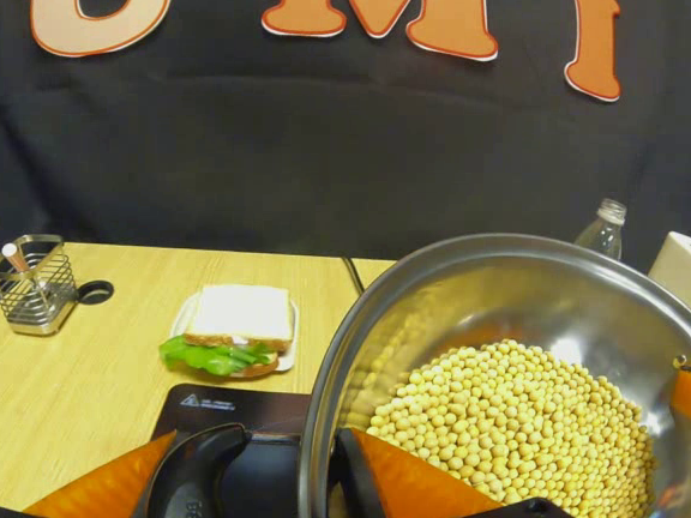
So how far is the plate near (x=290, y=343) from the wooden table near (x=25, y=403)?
About 263 mm
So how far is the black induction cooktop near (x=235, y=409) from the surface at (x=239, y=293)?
About 176 mm
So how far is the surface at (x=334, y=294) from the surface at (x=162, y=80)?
About 410 mm
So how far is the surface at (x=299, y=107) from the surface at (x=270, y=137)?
About 64 mm
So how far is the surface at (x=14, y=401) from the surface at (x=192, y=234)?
About 416 mm
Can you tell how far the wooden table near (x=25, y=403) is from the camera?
About 224 mm
